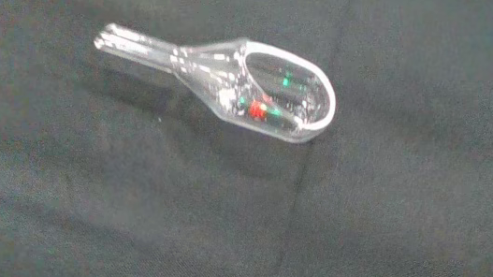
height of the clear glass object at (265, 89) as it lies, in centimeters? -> Roughly 3.0 cm.
